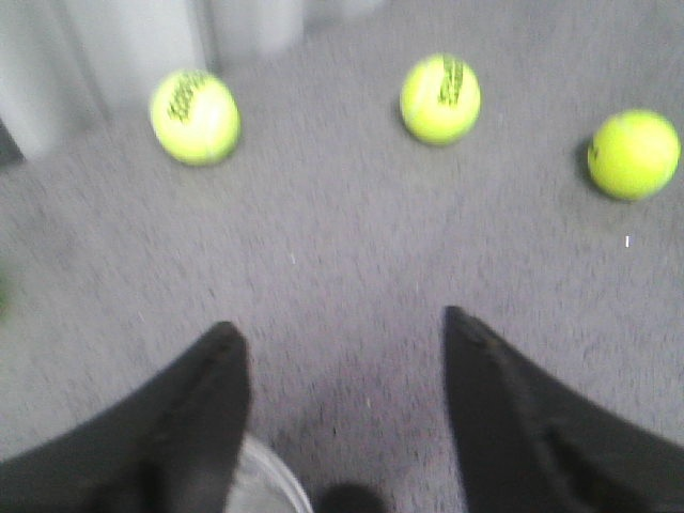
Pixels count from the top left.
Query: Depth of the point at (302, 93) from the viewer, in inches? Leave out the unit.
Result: 19.7
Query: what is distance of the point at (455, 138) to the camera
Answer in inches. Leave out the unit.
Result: 18.3
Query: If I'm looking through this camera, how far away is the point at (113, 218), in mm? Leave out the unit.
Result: 411
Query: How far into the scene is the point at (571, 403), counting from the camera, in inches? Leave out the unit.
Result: 3.2
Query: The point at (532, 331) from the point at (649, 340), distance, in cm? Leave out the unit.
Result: 8.5
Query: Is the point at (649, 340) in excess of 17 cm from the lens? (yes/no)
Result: Yes.
